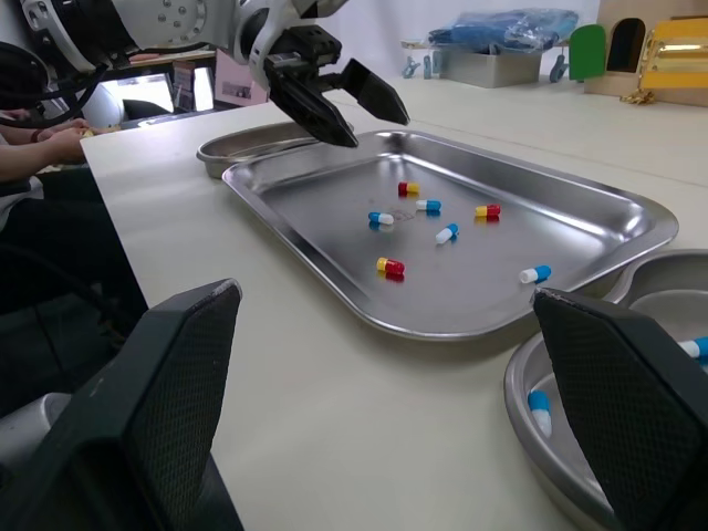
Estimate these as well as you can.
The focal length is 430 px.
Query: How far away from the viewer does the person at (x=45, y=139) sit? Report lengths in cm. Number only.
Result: 91.7
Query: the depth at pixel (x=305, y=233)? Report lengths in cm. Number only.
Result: 32.1
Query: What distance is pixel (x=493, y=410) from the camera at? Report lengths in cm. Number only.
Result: 17.5
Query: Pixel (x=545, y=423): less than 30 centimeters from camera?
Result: yep
